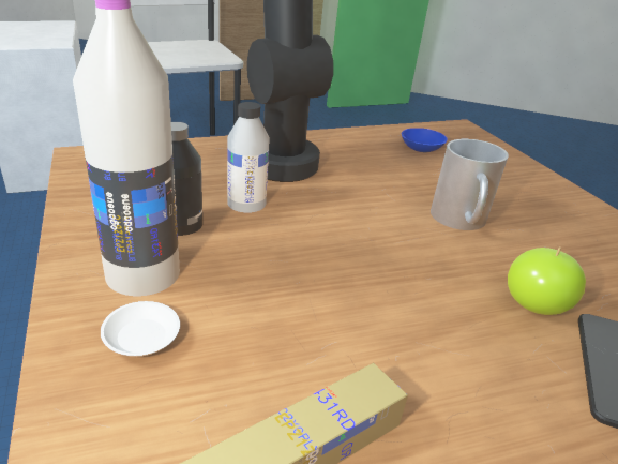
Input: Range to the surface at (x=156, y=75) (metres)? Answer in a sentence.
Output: Its depth is about 0.46 m.
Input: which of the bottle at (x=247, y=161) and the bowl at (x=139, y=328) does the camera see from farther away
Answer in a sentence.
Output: That's the bottle.
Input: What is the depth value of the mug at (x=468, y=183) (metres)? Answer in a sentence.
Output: It's 0.71 m away.
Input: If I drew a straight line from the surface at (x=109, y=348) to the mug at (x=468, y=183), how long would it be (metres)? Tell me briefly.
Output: Straight line: 0.50 m.
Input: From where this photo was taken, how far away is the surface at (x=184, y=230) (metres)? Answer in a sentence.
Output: Its depth is about 0.67 m.
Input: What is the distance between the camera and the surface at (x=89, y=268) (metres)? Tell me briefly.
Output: Looks like 0.59 m.
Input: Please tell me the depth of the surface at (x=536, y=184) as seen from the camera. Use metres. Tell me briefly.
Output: Roughly 0.90 m from the viewpoint.
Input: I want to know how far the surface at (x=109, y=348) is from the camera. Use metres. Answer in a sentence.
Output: Its depth is about 0.47 m.
